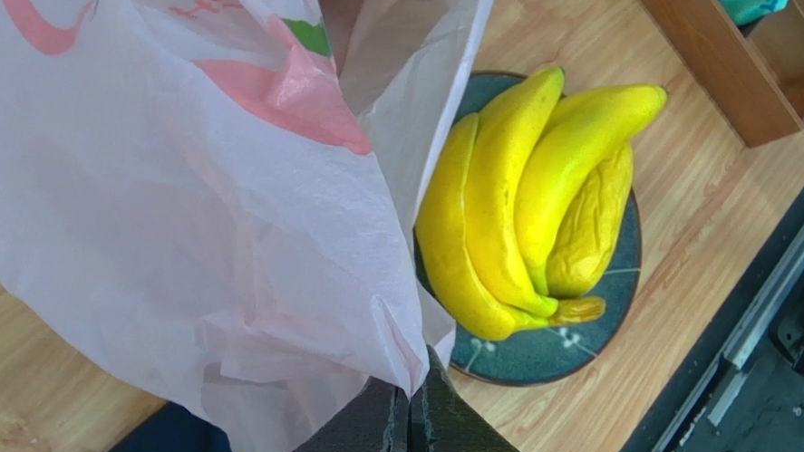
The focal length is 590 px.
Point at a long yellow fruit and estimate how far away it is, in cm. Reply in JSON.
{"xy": [516, 113], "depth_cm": 34.1}
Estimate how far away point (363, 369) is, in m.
0.123
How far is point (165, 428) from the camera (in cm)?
31.2
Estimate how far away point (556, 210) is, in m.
0.344
